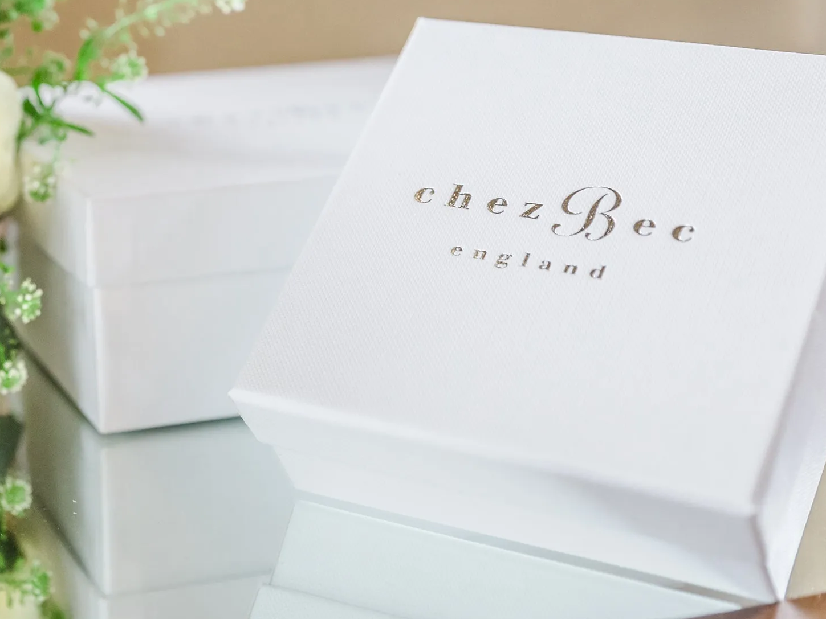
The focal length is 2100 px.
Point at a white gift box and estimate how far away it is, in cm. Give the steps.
Position in the image: (183, 229)
Edges: (70, 393), (313, 62)
Size in the image = √((313 - 70)² + (393 - 62)²) = 411 px
Physical size ≈ 11.9 cm
Distance from the camera = focal length · physical size / size in the image = 2100 · 11.9 / 411 = 60.8 cm
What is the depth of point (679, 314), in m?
0.493
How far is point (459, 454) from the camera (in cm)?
49.1
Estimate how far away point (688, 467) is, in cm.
46.8
